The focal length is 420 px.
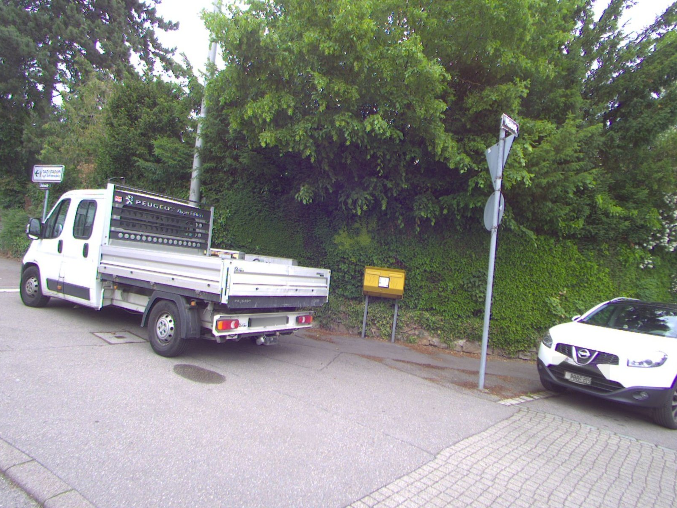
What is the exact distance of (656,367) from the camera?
526cm

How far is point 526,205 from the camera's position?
8.36 meters

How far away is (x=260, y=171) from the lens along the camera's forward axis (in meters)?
8.85

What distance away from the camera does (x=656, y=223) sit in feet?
30.0

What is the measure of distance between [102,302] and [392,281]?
5.23 meters

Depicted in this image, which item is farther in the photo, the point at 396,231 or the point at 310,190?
the point at 396,231

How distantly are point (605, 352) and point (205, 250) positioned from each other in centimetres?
671

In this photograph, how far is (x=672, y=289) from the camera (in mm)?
10373

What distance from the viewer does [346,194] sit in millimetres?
8072

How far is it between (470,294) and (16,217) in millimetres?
16415

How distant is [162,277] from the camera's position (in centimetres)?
547

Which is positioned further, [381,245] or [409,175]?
[381,245]

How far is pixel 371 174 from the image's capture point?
8.63m

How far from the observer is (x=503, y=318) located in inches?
347

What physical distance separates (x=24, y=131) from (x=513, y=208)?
64.0ft

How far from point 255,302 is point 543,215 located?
627 centimetres

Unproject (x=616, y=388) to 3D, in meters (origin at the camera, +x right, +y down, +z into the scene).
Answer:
(3.61, 1.68, 5.33)

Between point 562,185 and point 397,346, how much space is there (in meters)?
4.33

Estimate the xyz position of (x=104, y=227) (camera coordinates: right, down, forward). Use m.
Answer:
(-3.54, -0.39, 6.37)

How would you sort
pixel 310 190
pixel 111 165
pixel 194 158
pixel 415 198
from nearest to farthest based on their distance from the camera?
1. pixel 310 190
2. pixel 415 198
3. pixel 194 158
4. pixel 111 165

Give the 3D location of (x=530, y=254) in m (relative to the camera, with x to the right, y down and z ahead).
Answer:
(4.07, 0.01, 8.81)

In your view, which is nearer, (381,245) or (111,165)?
(381,245)

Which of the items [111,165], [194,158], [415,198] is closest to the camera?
[415,198]
